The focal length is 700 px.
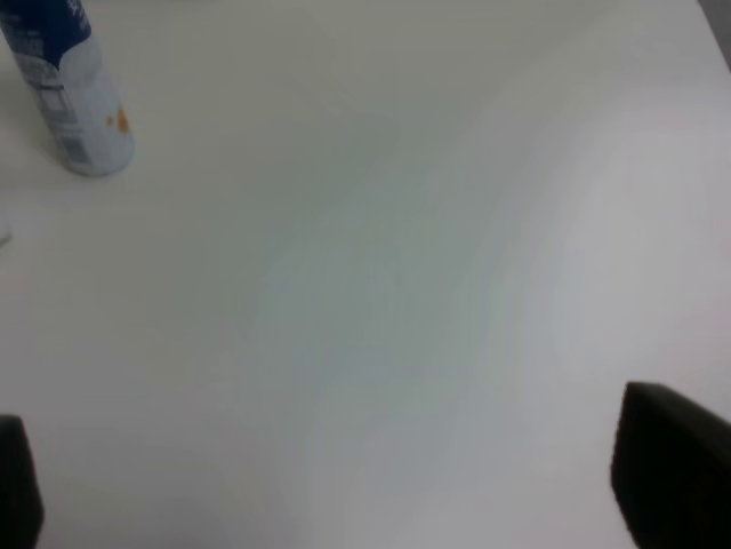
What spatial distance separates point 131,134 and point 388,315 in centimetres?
23.7

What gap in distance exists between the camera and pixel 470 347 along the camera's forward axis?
43.7cm

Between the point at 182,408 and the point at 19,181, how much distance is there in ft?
0.731

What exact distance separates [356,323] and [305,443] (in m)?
0.085

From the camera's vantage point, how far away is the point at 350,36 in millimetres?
607

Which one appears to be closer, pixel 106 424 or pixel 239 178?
pixel 106 424

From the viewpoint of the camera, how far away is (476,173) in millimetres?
521

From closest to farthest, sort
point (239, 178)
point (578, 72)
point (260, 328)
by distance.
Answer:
point (260, 328), point (239, 178), point (578, 72)

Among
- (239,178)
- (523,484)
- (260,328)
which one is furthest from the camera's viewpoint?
(239,178)

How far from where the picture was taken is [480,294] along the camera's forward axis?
1.507ft

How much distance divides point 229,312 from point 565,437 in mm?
218

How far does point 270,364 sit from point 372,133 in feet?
0.693

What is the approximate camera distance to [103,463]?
0.388 m

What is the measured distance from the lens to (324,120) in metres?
0.547

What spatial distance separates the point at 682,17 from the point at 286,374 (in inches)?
19.41

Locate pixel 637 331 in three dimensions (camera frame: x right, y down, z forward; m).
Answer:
(0.168, 0.026, 0.447)

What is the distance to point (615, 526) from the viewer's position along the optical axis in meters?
0.377

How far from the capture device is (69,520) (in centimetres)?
37.0

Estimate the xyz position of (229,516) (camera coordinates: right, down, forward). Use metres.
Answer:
(-0.076, 0.120, 0.374)

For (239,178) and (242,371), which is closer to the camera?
(242,371)

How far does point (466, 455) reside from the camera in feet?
1.302

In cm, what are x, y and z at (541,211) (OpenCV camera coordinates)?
(12.1, -5.6, 50.1)

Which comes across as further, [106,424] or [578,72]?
[578,72]
